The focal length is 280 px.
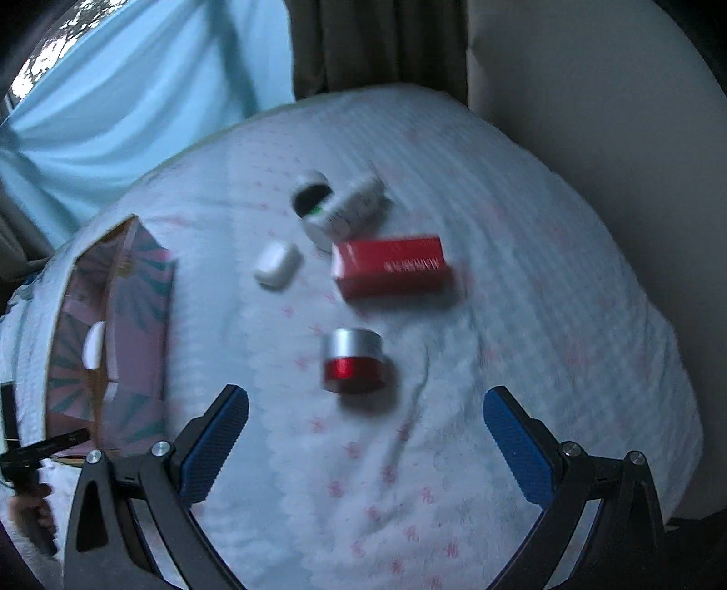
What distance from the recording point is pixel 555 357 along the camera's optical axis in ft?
0.72

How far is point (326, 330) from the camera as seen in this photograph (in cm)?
26.6

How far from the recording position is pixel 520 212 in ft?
0.99

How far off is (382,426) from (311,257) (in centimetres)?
19.4

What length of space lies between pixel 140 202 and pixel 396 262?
23.25 inches

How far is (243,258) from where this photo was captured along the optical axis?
0.32 meters

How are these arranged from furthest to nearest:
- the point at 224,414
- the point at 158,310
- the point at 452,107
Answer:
the point at 452,107 > the point at 158,310 > the point at 224,414

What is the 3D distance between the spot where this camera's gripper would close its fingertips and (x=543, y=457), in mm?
86

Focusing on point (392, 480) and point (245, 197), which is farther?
point (245, 197)

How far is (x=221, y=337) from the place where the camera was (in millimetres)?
276

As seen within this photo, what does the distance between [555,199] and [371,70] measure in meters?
0.58

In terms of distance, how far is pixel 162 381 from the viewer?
25.3cm

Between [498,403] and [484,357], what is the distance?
0.15 metres

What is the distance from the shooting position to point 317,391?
240 mm

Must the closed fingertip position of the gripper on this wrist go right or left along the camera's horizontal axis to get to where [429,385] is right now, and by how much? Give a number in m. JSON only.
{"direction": "right", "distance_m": 0.053}

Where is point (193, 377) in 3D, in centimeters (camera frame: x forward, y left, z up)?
(25.9, 18.7, -7.4)

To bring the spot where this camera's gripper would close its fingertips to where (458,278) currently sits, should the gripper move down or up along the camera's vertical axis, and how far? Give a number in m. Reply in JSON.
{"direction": "up", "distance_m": 0.068}

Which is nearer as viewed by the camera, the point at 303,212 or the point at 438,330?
the point at 438,330

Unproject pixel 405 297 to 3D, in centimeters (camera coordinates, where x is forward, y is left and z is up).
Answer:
(27.0, -3.9, 1.2)

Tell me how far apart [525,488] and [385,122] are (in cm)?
53.9

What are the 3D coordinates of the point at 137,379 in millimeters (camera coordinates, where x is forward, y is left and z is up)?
(210, 233, -71)

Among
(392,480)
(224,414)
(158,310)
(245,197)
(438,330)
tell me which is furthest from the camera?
(245,197)

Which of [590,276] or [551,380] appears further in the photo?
[590,276]

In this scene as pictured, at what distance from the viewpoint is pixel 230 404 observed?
88mm

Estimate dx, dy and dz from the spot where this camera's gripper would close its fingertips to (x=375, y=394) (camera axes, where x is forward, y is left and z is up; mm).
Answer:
(102, -8, -35)

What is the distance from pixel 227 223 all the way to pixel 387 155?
25.5 centimetres

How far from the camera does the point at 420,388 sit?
0.749 feet
